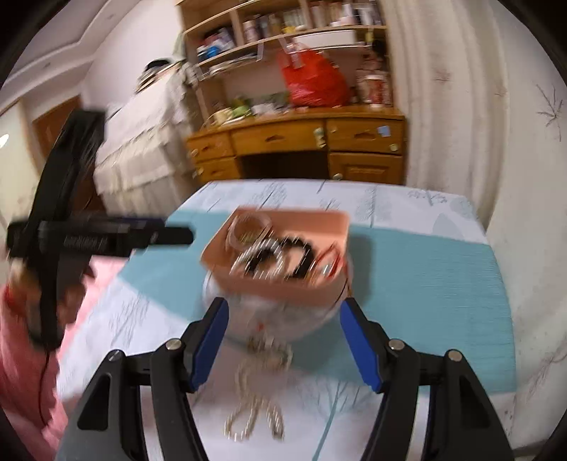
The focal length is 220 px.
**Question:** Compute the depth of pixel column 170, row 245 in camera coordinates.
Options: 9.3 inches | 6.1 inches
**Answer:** 6.1 inches

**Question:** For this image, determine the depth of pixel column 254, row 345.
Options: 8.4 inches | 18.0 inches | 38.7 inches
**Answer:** 8.4 inches

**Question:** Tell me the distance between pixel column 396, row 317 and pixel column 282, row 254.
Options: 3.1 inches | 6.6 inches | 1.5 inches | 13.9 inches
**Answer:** 6.6 inches

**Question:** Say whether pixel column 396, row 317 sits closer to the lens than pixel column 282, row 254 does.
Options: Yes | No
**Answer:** Yes

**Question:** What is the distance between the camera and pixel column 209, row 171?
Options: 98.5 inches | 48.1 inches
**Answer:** 48.1 inches

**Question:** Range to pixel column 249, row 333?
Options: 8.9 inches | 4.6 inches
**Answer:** 8.9 inches

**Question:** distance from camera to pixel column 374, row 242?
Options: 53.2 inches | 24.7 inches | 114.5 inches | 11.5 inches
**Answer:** 11.5 inches

